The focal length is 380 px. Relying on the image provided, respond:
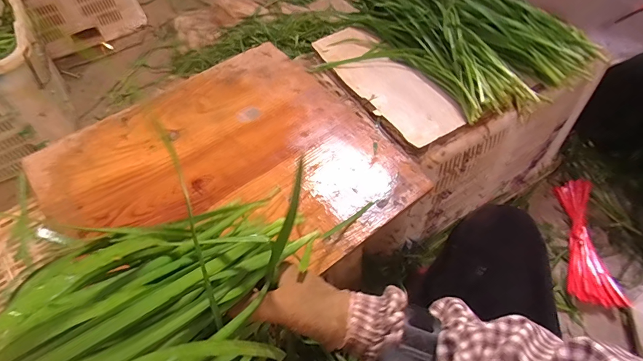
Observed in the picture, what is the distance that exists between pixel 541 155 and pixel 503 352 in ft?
2.853

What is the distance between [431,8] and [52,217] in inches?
31.77

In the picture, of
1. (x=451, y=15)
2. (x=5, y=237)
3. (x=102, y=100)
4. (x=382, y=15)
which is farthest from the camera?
(x=102, y=100)

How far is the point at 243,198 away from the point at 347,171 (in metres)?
0.174

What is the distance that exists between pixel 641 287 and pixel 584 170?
35.8 centimetres

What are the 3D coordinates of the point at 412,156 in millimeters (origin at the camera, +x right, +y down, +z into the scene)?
(164, -44, 684)

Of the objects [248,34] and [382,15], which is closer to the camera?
[382,15]

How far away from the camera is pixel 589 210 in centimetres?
104.8

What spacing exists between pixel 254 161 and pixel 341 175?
5.89 inches

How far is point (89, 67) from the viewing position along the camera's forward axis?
1.487m

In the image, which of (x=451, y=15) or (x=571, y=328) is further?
(x=571, y=328)

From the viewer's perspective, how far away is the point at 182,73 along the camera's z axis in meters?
1.358

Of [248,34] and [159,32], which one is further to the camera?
[159,32]

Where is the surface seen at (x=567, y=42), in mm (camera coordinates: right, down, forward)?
(472, -265, 734)

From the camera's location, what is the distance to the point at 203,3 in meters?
1.724

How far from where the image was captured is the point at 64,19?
4.717ft

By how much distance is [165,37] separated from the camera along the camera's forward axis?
161.4 cm

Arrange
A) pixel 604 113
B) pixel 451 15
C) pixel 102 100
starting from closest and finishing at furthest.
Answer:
pixel 451 15, pixel 604 113, pixel 102 100

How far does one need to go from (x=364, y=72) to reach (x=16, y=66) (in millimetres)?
810

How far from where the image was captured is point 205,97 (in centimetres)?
73.1

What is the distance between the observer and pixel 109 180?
62.1cm

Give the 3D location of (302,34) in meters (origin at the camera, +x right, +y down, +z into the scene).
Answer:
(-0.072, -0.545, 1.419)

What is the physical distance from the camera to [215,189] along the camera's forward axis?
0.612 metres
